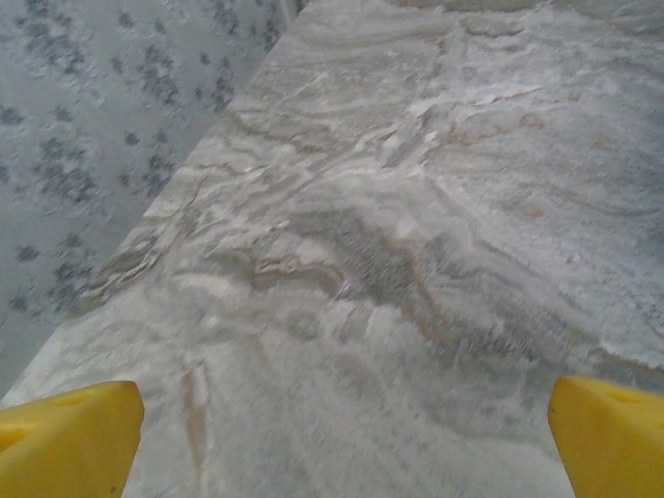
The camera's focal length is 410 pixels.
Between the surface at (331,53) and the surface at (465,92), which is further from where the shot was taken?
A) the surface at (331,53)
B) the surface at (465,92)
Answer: A
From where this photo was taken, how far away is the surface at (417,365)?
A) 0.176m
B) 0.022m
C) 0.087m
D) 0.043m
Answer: A
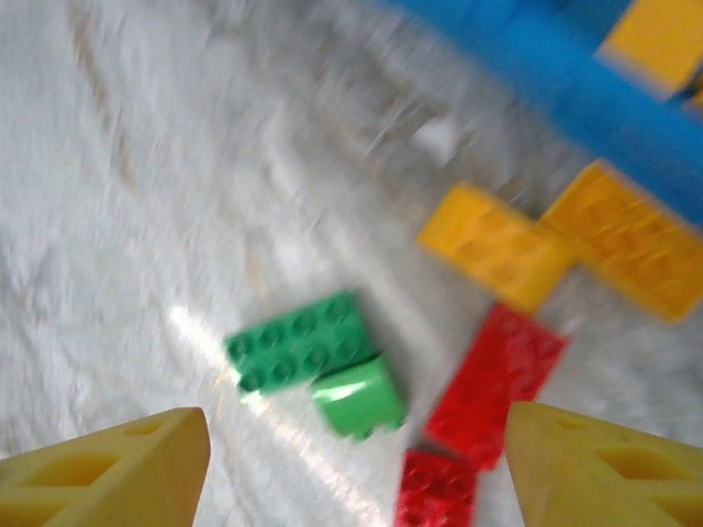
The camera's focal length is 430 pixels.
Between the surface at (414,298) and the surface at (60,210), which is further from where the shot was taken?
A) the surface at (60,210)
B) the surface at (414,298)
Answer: A
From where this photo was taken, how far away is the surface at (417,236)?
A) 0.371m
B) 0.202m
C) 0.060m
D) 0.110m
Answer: B
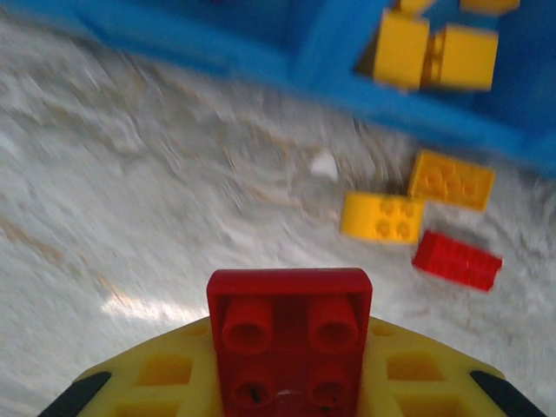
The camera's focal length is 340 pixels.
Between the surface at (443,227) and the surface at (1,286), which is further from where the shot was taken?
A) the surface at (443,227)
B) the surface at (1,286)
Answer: A
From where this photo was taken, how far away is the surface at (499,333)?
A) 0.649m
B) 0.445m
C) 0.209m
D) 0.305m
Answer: D
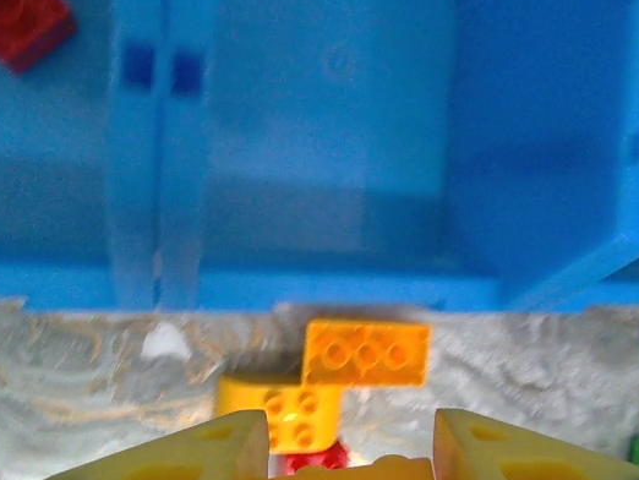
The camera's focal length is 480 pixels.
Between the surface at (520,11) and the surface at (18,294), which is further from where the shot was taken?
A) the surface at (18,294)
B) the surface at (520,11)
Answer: B
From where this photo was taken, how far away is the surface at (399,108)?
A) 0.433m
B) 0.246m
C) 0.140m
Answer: B
